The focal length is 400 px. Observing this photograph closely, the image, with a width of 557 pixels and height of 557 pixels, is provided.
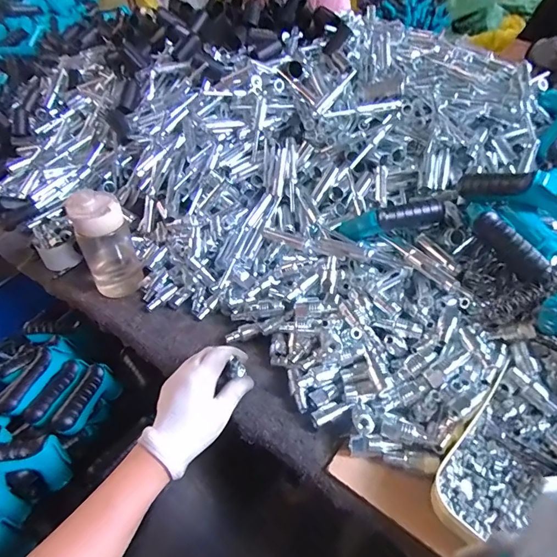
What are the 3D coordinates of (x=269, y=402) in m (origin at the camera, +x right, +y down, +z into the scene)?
(-0.011, 0.147, 0.470)

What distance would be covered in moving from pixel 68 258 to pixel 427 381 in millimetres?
598

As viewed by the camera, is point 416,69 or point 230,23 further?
point 230,23

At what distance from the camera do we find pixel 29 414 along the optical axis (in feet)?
1.887

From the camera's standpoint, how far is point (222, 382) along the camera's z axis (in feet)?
1.513

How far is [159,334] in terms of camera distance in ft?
1.848

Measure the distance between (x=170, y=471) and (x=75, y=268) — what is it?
439 mm

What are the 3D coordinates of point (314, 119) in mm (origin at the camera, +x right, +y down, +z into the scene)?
(59, -261, 652)

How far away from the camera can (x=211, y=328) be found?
22.34 inches

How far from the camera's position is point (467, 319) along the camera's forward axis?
0.460m

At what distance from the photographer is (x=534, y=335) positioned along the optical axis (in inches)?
17.03

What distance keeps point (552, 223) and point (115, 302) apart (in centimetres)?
63.8

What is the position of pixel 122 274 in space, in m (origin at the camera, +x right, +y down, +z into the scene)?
(-0.254, -0.007, 0.649)

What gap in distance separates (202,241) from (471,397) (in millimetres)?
424

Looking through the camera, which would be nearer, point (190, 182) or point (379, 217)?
point (379, 217)

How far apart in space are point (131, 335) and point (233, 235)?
0.212 metres

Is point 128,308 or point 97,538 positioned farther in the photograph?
point 128,308

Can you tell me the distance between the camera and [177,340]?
54.9 cm

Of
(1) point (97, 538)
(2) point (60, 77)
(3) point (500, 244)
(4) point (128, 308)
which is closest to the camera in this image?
(1) point (97, 538)

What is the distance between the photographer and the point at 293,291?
1.719 ft

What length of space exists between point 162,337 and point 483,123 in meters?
0.622

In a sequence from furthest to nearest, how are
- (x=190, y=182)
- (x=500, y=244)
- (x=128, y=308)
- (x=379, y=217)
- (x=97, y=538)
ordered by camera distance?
1. (x=190, y=182)
2. (x=128, y=308)
3. (x=379, y=217)
4. (x=500, y=244)
5. (x=97, y=538)

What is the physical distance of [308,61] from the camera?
795 mm
